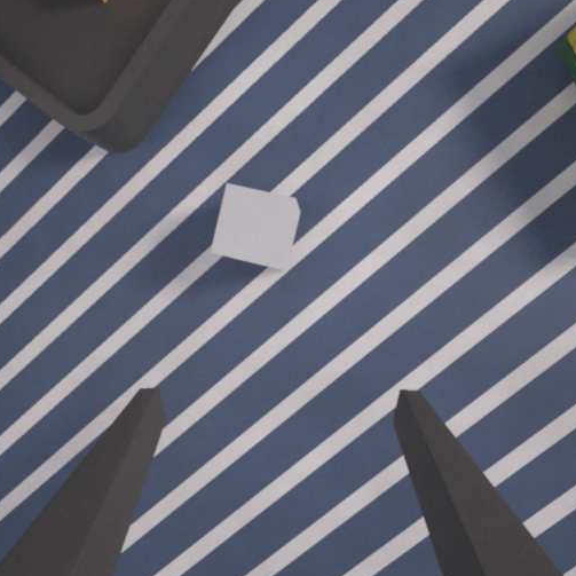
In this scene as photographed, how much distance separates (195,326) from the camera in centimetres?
17.6

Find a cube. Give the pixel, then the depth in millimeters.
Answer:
[257,227], 141 millimeters

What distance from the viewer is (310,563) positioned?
0.17m

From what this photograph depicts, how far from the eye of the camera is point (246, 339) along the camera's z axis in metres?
0.17

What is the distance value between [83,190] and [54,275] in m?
0.05

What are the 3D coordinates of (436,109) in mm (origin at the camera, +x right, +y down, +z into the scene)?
(70, -84, 161)

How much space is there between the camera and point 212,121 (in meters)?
0.17

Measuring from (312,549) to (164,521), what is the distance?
0.08 metres

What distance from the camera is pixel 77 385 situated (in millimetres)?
183

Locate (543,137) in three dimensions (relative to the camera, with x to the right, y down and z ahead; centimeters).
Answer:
(11.5, -6.8, 15.7)

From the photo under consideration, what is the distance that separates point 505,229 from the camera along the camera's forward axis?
6.28 inches

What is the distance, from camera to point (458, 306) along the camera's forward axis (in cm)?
16.2

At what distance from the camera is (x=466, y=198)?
16.1 cm

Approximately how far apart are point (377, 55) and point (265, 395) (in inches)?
6.86

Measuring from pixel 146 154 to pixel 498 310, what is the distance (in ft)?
0.62
